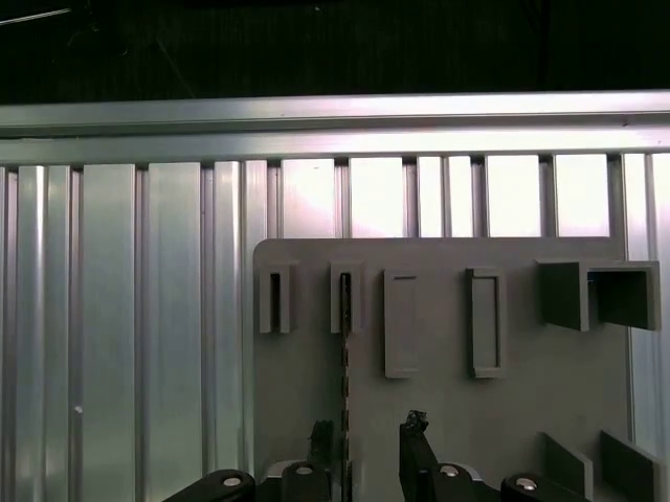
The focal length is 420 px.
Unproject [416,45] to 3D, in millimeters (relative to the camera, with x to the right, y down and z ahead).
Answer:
(203, -529, 1034)

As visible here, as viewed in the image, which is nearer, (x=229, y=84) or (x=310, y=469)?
(x=310, y=469)

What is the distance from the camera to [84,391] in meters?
0.24

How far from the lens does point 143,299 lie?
24.1cm

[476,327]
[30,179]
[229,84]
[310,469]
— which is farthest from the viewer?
[229,84]

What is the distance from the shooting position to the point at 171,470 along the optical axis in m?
0.24

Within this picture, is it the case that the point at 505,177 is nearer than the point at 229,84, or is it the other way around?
the point at 505,177

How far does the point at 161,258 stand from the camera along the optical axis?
24.2cm

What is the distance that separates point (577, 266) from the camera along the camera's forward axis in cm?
19.6

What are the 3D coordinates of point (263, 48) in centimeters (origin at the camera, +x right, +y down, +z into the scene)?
(-18.2, -52.5, 104.3)

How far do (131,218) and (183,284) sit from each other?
5.1 centimetres

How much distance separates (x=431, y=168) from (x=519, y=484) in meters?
0.18

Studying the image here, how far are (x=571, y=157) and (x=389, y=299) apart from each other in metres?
0.14

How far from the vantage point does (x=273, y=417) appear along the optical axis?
23.3 centimetres

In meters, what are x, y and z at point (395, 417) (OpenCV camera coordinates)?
(0.034, 0.091, 0.231)

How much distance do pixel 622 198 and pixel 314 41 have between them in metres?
0.97

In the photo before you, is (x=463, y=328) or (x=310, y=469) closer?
(x=310, y=469)

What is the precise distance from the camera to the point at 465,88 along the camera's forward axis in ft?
3.38

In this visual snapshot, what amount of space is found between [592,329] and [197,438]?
23.4 centimetres

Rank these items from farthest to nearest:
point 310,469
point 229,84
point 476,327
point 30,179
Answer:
point 229,84
point 30,179
point 476,327
point 310,469

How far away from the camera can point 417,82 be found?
3.383 feet

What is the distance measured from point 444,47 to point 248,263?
1.00 m

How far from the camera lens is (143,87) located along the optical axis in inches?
41.39
